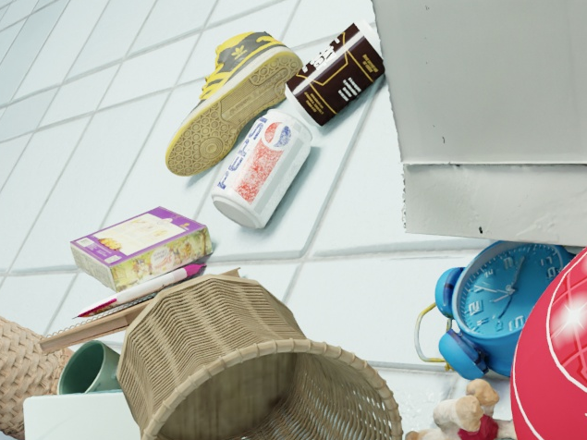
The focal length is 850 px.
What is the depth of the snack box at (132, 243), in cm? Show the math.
Endpoints: (83, 271), (203, 224)
Physical span ≈ 17.3 cm
Span in the image = √((203 - 83)² + (271 - 224)²) = 129 px
Depth = focal length × physical span / span in the image = 850 × 17.3 / 129 = 114.0 cm
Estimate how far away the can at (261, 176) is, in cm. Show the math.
Endpoints: (293, 116), (231, 220)
Physical span ≈ 15.1 cm
Span in the image = √((293 - 231)² + (220 - 116)²) = 121 px
Depth = focal length × physical span / span in the image = 850 × 15.1 / 121 = 106.1 cm
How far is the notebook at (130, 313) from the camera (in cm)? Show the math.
Endpoints: (40, 347), (240, 275)
Physical span ≈ 25.1 cm
Span in the image = √((240 - 40)² + (347 - 275)²) = 213 px
Depth = focal length × physical span / span in the image = 850 × 25.1 / 213 = 100.2 cm
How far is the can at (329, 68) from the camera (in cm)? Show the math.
Endpoints: (301, 109), (377, 44)
Physical span ≈ 12.4 cm
Span in the image = √((377 - 301)² + (109 - 44)²) = 100 px
Depth = focal length × physical span / span in the image = 850 × 12.4 / 100 = 105.4 cm
